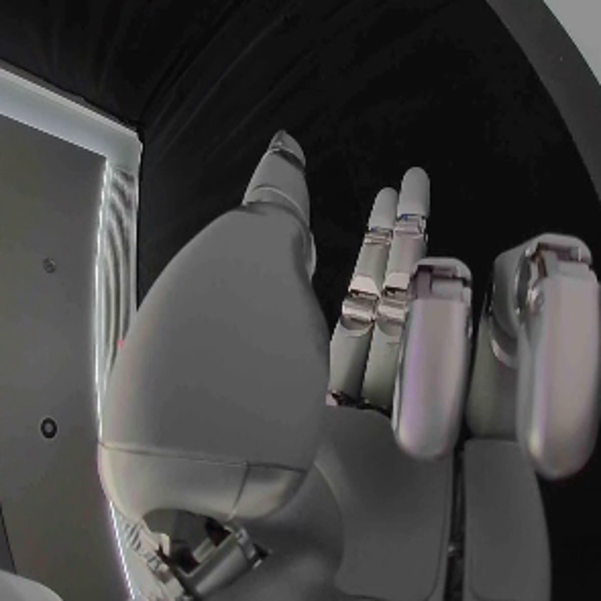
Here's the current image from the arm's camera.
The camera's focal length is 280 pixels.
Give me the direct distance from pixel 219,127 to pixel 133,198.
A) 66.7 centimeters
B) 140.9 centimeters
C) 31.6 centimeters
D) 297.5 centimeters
A)

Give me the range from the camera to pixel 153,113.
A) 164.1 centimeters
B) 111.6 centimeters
B)

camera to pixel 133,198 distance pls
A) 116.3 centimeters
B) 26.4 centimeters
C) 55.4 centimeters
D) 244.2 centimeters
A)

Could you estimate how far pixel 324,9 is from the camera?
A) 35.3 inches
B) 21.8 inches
B)

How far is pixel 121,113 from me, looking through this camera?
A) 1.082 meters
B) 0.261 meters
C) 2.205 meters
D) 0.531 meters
A)

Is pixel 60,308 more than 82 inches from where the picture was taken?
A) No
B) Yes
A)

